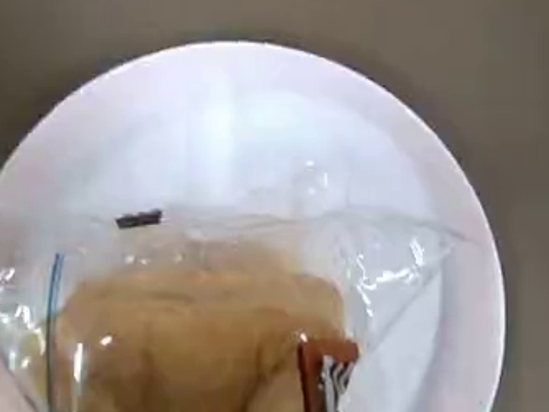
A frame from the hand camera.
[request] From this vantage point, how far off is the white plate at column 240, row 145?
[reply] The white plate at column 240, row 145 sits 9.3 inches from the camera.
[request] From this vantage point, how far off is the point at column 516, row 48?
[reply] The point at column 516, row 48 sits 9.5 inches from the camera.
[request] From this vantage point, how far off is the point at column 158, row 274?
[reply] The point at column 158, row 274 sits 6.2 inches from the camera.
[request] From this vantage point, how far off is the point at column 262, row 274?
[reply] The point at column 262, row 274 sits 6.3 inches from the camera.
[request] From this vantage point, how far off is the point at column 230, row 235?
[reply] The point at column 230, row 235 sits 9.1 inches from the camera.
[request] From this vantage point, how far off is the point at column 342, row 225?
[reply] The point at column 342, row 225 sits 9.2 inches from the camera.
